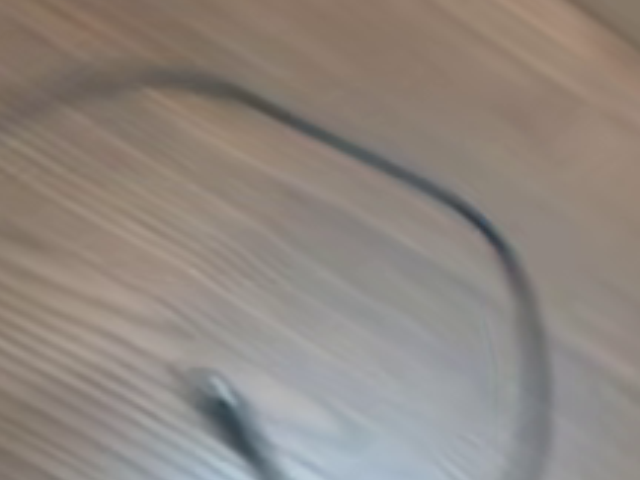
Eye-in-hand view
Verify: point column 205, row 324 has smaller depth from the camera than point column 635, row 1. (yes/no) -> Yes
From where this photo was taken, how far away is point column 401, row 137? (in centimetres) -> Estimated at 46.9 cm.
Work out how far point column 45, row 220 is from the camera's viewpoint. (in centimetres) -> Estimated at 41.0 cm.
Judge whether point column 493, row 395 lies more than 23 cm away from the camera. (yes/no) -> Yes
